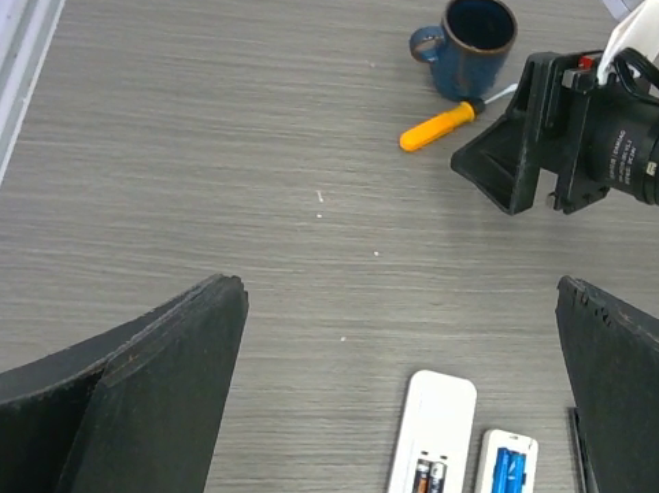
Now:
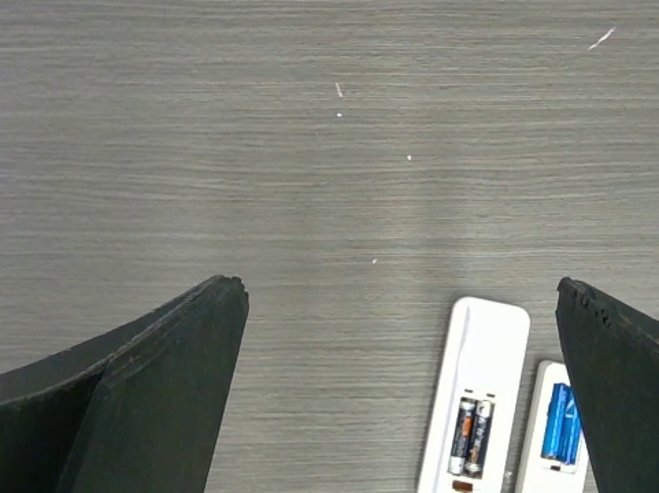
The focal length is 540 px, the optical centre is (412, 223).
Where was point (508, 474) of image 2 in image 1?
out of view
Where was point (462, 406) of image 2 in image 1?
[418, 467]
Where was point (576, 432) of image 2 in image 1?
[518, 492]
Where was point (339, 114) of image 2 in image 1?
[318, 215]
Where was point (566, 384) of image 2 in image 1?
[508, 448]
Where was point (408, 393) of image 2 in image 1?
[368, 460]
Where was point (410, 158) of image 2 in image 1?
[377, 254]
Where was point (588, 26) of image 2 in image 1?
hidden
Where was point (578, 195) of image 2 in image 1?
[513, 290]
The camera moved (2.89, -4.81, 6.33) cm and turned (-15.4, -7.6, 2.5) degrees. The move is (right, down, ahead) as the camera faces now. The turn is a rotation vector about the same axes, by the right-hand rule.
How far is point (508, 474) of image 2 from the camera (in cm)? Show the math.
In image 1: out of view, so can't triangulate
Estimated depth: about 32.9 cm
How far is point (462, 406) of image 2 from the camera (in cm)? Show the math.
In image 1: (418, 467)
Lens distortion: small
Without the rotation = (418, 467) rotated by (15.4, 7.6, -2.5) degrees = (494, 307)
Parallax in y = 307 - 406 = -99 px
Pixels from centre = 307 - 223 = 84 px
Depth = (focal length * move down - pixels from centre * move ahead) / parallax = (540 * (-4.81) - 84 * 6.33) / (-99) = (-2597.4 - 531.72) / (-99) = -3129.12 / (-99) = 31.6 cm
